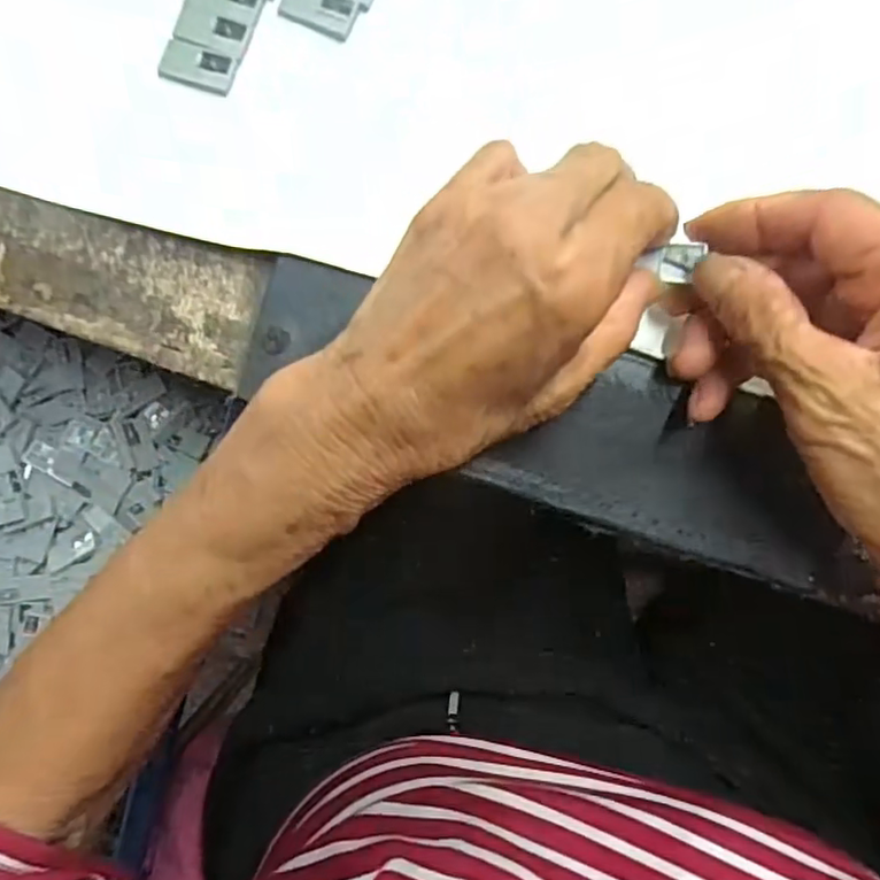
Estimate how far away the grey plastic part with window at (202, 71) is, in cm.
25.0
